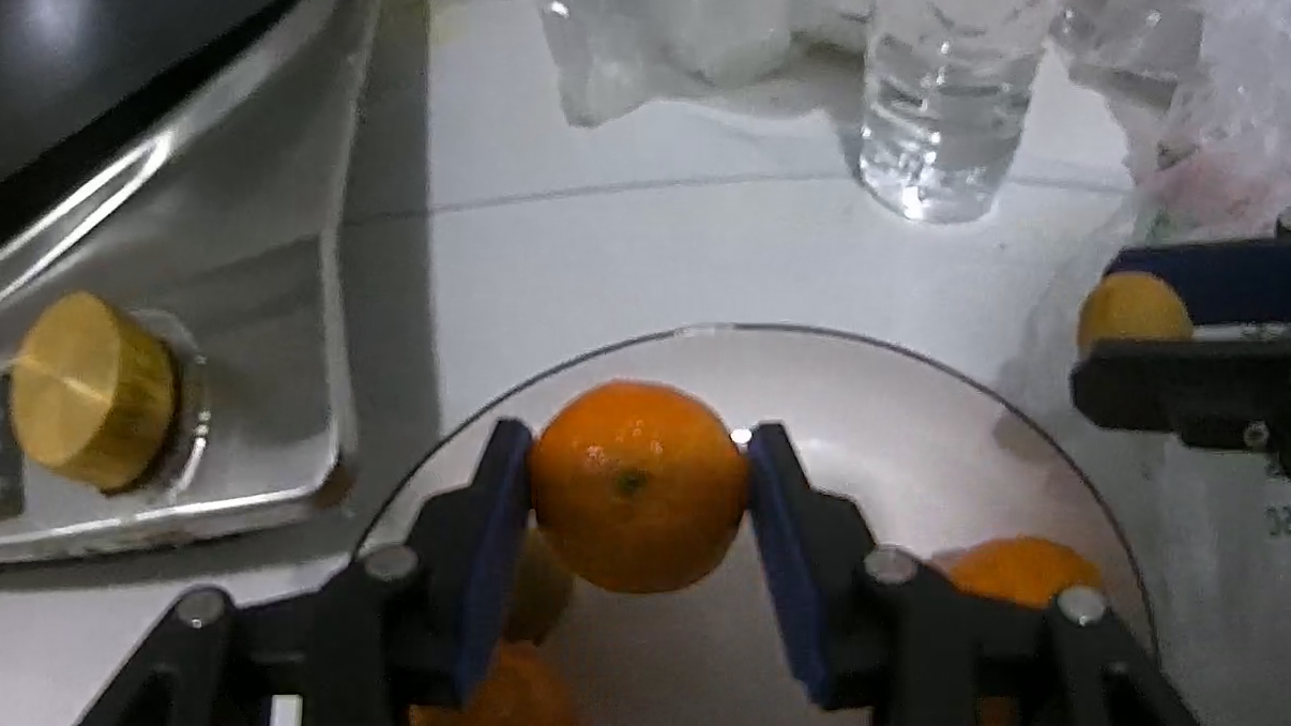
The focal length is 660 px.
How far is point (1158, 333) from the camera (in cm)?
9.2
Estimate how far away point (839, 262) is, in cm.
21.8
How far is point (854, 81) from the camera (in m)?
0.298
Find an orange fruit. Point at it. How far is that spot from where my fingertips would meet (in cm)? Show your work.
Where the fingertips would meet: at (633, 449), depth ~ 13.1 cm
Orange fruit: at (636, 467), depth ~ 10.1 cm
Ahead = object depth - fingertip depth = 10.1 - 13.1 = -3.0 cm
Right of the fingertips ~ 0.1 cm
Down from the fingertips ~ -0.5 cm
Distance = sqrt(ahead**2 + right**2 + down**2) = sqrt((-3.0)**2 + 0.1**2 + (-0.5)**2) = 3.0 cm
